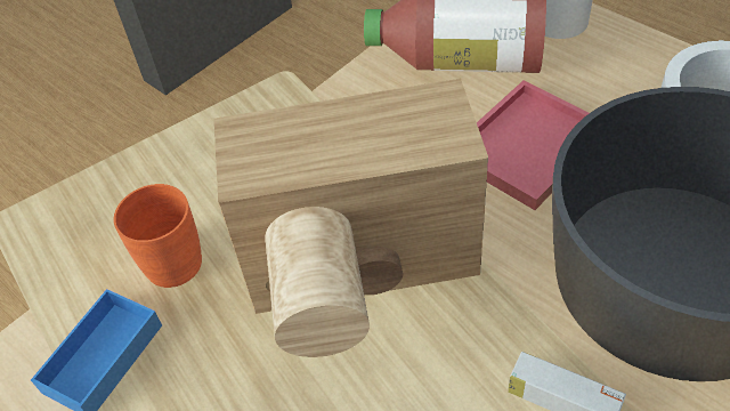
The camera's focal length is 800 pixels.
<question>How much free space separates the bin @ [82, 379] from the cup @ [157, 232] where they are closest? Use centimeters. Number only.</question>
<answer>2.2</answer>
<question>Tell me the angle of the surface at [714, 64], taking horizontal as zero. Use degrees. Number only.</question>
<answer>90</answer>
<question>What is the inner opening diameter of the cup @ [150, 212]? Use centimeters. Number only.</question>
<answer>4.6</answer>
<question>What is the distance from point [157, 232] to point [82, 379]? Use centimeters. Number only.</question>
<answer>11.3</answer>
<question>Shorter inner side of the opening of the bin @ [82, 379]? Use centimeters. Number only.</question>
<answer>3.7</answer>
